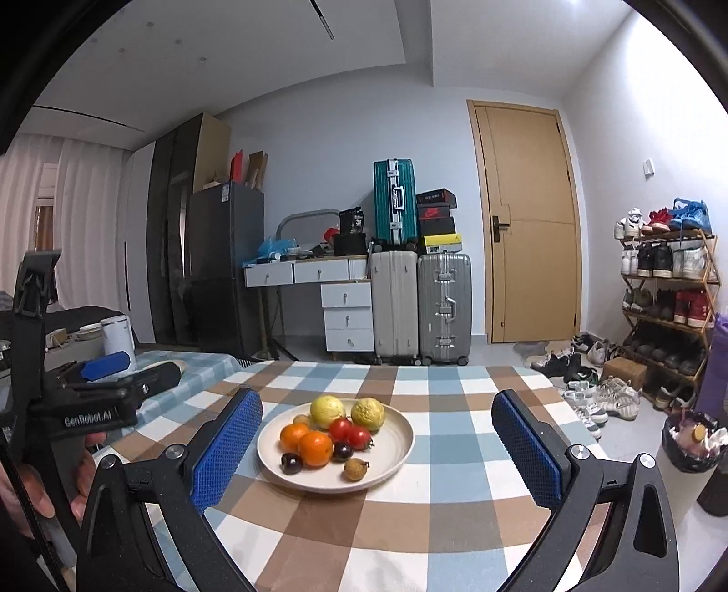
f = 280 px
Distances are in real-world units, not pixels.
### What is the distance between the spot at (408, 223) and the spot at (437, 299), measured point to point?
0.55 m

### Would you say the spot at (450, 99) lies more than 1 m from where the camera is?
yep

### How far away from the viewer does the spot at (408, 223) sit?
1.79 m

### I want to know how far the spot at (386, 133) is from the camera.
2.09 m

